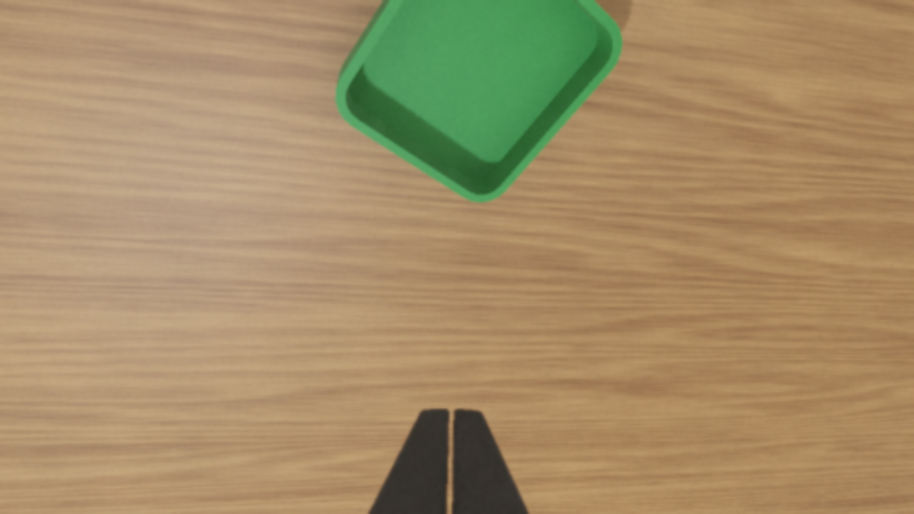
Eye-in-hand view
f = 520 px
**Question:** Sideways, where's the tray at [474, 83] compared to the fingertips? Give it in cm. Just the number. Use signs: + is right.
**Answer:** +0.8

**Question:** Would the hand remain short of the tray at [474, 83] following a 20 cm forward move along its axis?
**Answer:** no

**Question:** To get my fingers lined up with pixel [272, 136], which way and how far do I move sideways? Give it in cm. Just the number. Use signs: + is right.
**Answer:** -8.1

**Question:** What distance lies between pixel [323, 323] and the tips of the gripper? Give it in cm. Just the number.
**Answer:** 20.1

